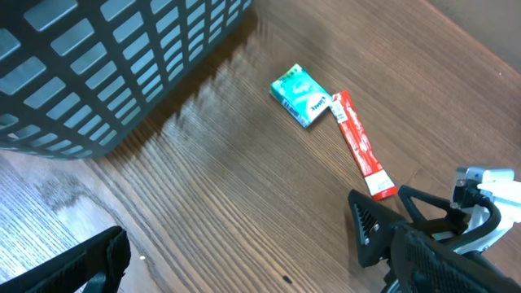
(1) If this photo were mirrored left-to-right, would the teal packet located at (297,92) then appear to the left of the red stick packet located at (383,188)?
Solution: no
(2) Turning the picture a quarter turn clockwise, is the red stick packet located at (383,188) then below or above the teal packet located at (297,92)?
Solution: below
(3) Would the part of the grey basket located at (98,55) be in the half of this photo touching the neighbouring image if the neighbour went on the right?
Solution: no
